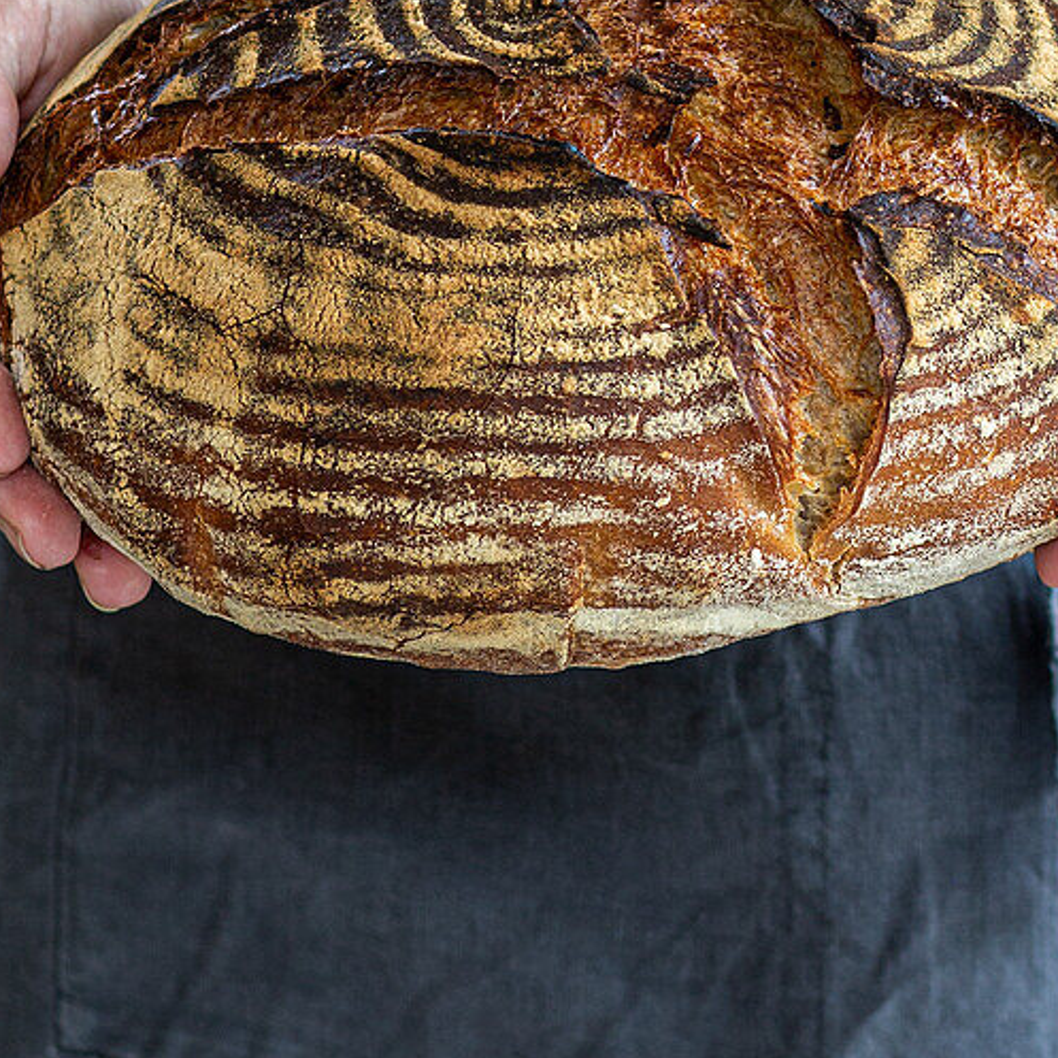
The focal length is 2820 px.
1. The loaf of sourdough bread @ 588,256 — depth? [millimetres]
560
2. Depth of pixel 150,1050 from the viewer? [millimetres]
737
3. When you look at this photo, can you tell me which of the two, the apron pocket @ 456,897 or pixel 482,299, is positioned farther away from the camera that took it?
apron pocket @ 456,897
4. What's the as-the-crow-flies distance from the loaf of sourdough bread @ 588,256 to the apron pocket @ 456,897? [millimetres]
222
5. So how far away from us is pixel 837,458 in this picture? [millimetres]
569
